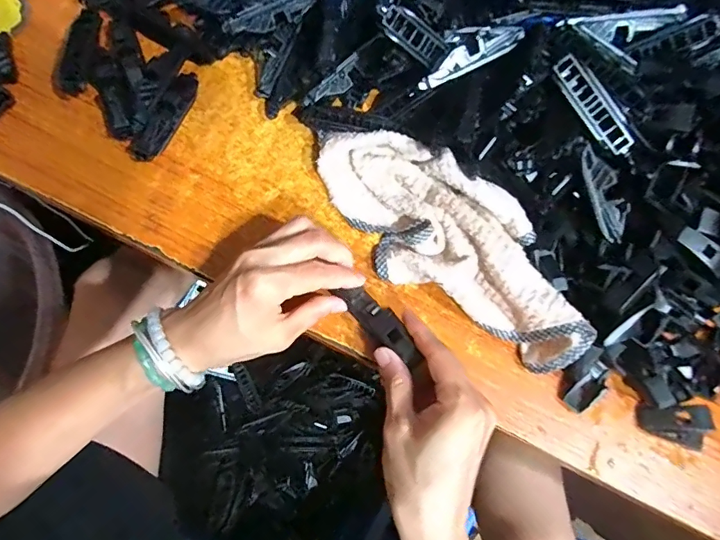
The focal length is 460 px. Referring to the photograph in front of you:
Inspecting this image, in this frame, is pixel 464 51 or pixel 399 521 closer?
pixel 399 521

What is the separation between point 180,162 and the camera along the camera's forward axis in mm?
345

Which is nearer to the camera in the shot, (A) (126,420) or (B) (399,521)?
(B) (399,521)

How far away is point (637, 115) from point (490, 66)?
10.2 cm

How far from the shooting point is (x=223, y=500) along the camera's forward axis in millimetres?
561

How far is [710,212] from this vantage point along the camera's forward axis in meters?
0.336

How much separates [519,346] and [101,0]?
1.377 ft

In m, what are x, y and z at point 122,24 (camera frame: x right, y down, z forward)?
(-0.191, -0.197, 0.353)

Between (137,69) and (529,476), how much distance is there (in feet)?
1.614

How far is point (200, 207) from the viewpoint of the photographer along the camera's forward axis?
13.34 inches

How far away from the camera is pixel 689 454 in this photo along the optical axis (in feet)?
1.114

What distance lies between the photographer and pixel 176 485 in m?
0.555

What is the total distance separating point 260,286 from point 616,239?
0.246 metres

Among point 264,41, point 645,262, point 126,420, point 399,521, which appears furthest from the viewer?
point 126,420

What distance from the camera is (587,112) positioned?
1.063 ft

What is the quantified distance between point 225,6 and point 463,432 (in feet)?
1.130

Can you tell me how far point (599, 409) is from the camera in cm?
34.3

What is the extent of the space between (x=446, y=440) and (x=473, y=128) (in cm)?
20.0

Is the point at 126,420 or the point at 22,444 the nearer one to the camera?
the point at 22,444

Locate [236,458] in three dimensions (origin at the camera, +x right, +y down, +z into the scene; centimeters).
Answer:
(-16.2, 24.5, 58.3)

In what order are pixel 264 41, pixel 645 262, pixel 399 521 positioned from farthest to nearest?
pixel 264 41
pixel 645 262
pixel 399 521

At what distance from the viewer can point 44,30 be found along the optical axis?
0.353 m

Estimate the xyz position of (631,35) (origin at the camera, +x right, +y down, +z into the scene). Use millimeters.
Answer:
(191, -166, 341)
